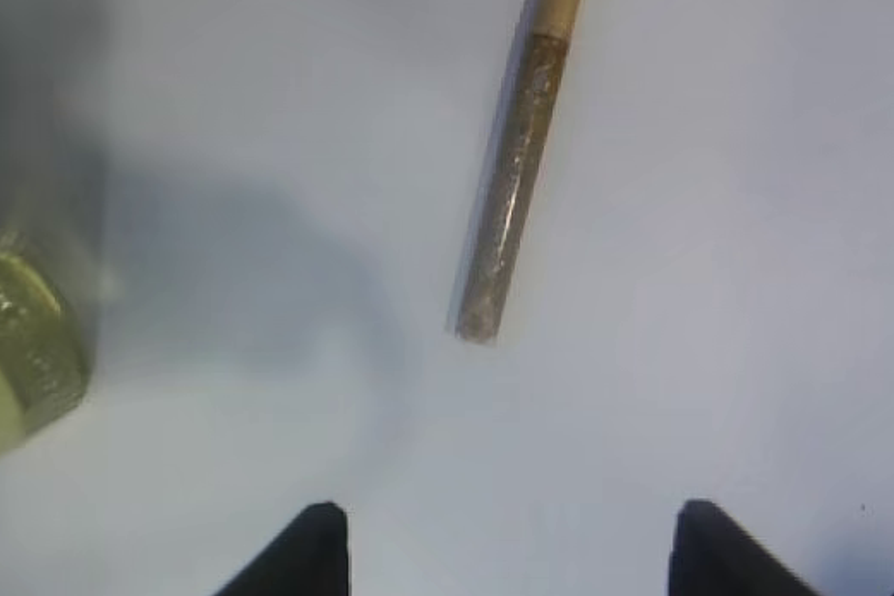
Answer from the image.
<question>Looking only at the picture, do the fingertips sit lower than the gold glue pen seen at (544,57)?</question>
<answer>Yes</answer>
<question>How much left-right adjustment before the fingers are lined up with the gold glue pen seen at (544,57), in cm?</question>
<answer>Right 1.3 cm</answer>
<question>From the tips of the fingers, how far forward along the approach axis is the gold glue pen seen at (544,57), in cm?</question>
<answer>17.5 cm</answer>
